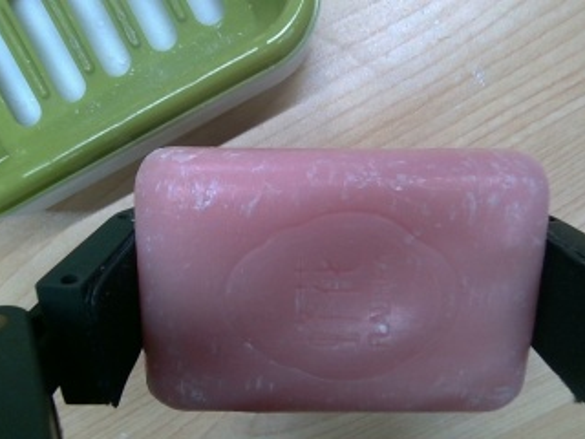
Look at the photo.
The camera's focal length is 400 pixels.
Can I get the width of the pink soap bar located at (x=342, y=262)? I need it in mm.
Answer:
About 48 millimeters, judging by the image.
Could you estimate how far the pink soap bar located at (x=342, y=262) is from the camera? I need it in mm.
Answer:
Its depth is about 68 millimeters.
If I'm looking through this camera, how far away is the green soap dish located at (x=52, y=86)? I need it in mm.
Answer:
Depth: 131 millimeters.
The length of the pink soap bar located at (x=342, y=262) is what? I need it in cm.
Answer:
I'd put the pink soap bar located at (x=342, y=262) at 7.2 centimeters.
